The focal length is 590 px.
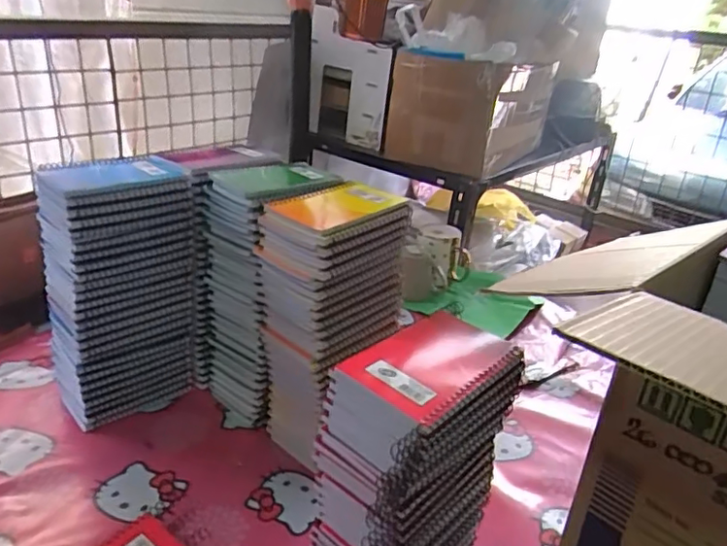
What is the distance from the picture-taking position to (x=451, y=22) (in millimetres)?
1124

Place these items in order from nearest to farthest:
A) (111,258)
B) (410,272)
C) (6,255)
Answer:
(111,258) < (6,255) < (410,272)

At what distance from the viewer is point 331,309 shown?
0.571m

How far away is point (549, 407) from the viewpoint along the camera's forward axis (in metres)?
0.776

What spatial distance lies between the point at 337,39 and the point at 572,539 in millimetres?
1049

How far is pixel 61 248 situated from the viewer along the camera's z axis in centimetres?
59.8

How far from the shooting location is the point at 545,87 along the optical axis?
1246mm

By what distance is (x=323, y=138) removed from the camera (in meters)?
1.364

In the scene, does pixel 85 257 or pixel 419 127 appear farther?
pixel 419 127

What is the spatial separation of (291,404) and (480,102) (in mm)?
694

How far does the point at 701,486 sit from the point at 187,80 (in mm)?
1099

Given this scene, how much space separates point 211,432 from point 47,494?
0.176 meters

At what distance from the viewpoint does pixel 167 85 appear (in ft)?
3.752

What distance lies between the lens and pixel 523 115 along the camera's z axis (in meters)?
1.207

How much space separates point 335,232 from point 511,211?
1.152m

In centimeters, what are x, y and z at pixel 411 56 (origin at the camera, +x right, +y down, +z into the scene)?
(8.9, -40.4, 109.8)

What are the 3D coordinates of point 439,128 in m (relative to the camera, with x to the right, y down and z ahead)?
(0.143, -0.273, 1.113)

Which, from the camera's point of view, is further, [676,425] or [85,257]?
[85,257]

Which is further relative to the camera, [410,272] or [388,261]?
[410,272]

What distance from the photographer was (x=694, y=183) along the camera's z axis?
5.664 ft

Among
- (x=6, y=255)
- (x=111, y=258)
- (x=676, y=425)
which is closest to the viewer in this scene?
(x=676, y=425)

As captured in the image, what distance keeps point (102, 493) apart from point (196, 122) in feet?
2.677

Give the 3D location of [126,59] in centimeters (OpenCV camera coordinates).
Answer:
(-43.5, -39.2, 108.0)
